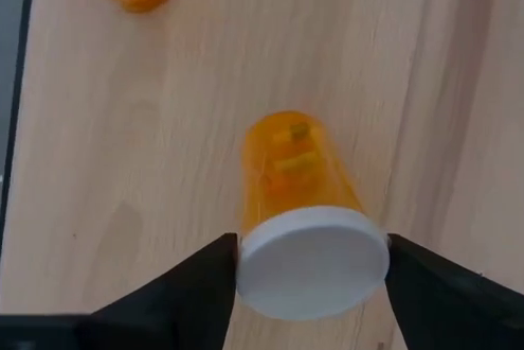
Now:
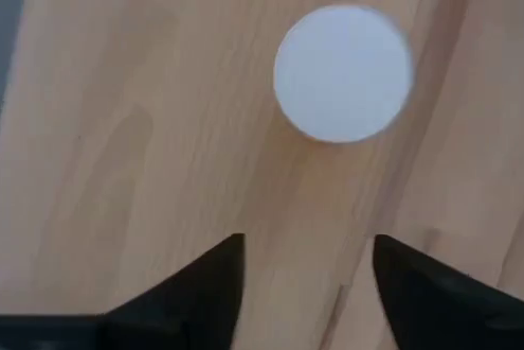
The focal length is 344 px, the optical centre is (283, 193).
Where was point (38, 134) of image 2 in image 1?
[37, 237]
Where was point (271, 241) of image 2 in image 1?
[274, 335]
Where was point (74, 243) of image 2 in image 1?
hidden
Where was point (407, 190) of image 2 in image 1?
[443, 235]
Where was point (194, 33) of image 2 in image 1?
[173, 121]
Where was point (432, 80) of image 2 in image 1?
[458, 110]
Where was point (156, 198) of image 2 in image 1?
hidden
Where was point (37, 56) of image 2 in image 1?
[30, 162]
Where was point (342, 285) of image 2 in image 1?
[381, 345]
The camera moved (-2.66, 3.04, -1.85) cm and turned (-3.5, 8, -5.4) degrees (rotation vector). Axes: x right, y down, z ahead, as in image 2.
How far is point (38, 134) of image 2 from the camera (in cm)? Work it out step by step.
Match in image 1: (37, 237)
Lens distortion: small
Corrected for the turn = (37, 237) rotated by (3.5, -8, 5.4) degrees = (-45, 191)
Parallax in x = -45 - 38 = -83 px
Pixels from centre = -45 - 283 = -328 px
Depth = (focal length * move right - pixels from centre * move ahead) / parallax = (344 * (-2.66) - (-328) * (-1.85)) / (-83) = (-915.04 - 606.8) / (-83) = -1521.84 / (-83) = 18.3 cm
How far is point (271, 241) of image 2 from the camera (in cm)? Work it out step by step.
Match in image 1: (274, 335)
Lens distortion: small
Corrected for the turn = (274, 335) rotated by (3.5, -8, 5.4) degrees = (214, 309)
Parallax in y = 309 - 241 = 68 px
Pixels from centre = 309 - 193 = 116 px
Depth = (focal length * move down - pixels from centre * move ahead) / parallax = (344 * 3.04 - 116 * (-1.85)) / 68 = (1045.76 - (-214.6)) / 68 = 1260.36 / 68 = 18.5 cm
